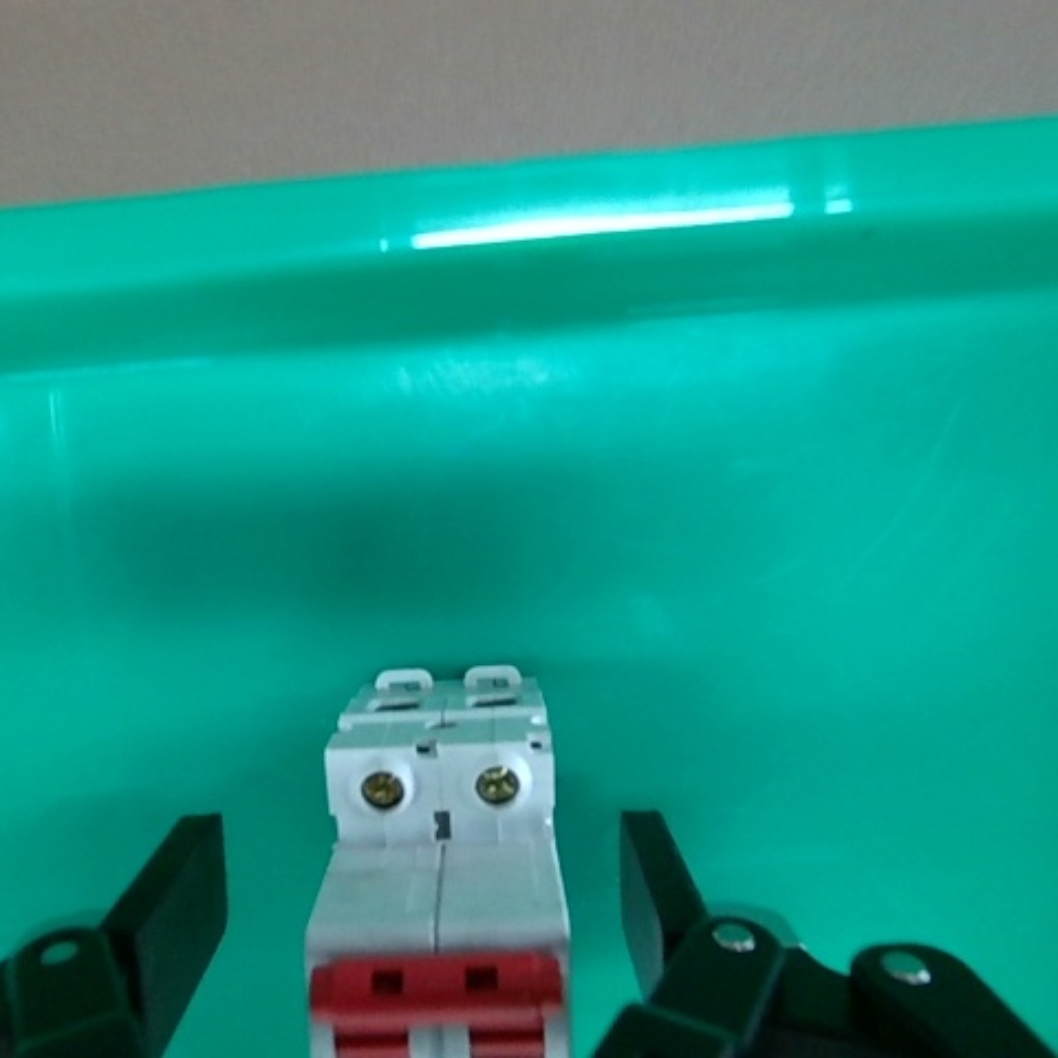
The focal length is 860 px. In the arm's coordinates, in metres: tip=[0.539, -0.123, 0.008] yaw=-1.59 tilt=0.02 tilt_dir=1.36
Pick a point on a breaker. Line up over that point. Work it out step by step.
Breaker: at (435, 880)
Going straight down, the gripper lands at: (421, 842)
Error right in the picture ≈ 0.005 m
Error up in the picture ≈ 0.011 m, ignoring height (the point only appears below the landing spot because of the viewpoint)
Picture right, in the arm's axes = (cos(yaw), sin(yaw)) = (cos(-1.59), sin(-1.59)) = (-0.019, -1.000)
Picture up, in the arm's axes = (-sin(yaw), cos(yaw)) = (1.000, -0.019)
Move = error right · picture right + error up · picture up = 0.005 · (-0.019, -1.000) + 0.011 · (1.000, -0.019) = (0.011, -0.005) m
Goal = tip + move = (0.539, -0.123) + (0.011, -0.005) = (0.550, -0.128) m
Distance to move = √(0.011² + (-0.005)²) = 0.012 m
Already lined up (within 0.02 m)? 0.012 < 0.02, so yes
